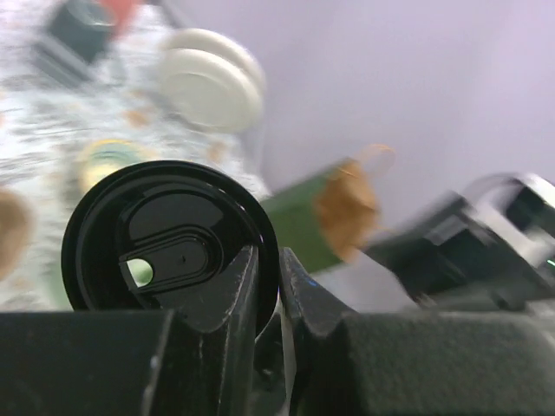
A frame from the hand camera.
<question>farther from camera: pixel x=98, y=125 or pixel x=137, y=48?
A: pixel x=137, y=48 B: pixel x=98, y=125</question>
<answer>A</answer>
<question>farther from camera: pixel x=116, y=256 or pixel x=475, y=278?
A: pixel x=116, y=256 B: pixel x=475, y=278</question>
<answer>B</answer>
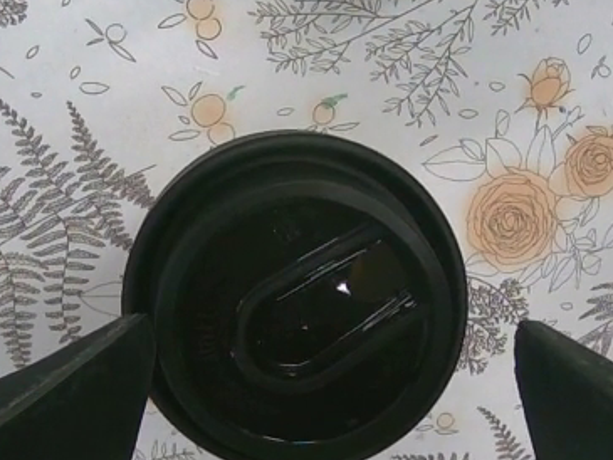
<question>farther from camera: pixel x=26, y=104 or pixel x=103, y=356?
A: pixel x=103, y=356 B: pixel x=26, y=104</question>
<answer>B</answer>
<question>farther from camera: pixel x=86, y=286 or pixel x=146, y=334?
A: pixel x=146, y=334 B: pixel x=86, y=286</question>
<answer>B</answer>
